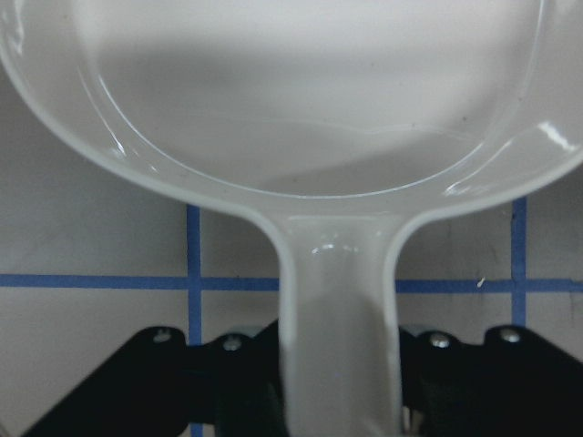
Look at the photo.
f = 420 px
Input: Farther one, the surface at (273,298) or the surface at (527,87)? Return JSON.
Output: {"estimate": "surface at (273,298)"}
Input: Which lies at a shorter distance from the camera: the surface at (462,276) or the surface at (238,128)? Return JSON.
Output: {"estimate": "surface at (238,128)"}
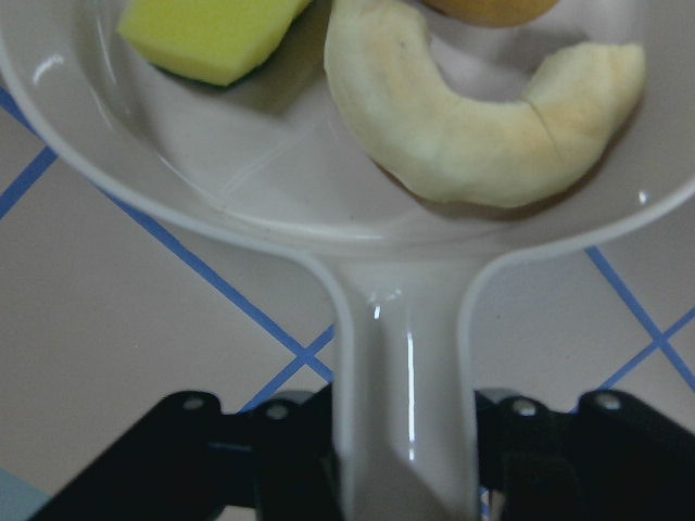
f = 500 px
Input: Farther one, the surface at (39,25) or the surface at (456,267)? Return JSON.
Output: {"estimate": "surface at (39,25)"}
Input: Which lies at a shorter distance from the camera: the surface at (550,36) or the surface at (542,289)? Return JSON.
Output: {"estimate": "surface at (550,36)"}
